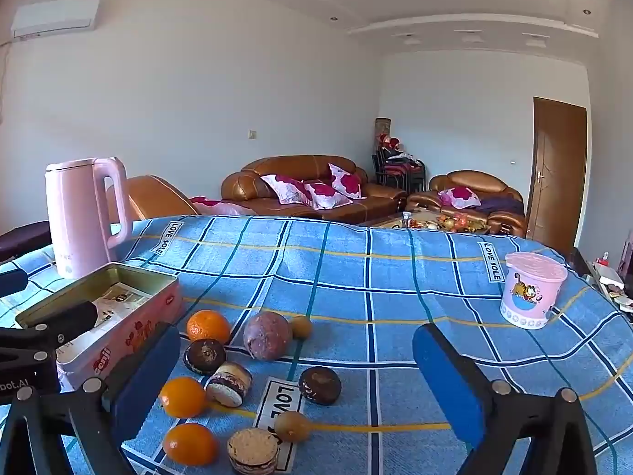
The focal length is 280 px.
Operator: For this image, determine the depth of the purple round fruit.
Robot: Around 0.252 m
Operator: The pink tin at (535,278) or the pink electric kettle: which one is farther away from the camera?
Robot: The pink electric kettle
Operator: width of the purple round fruit?
Robot: Around 0.045 m
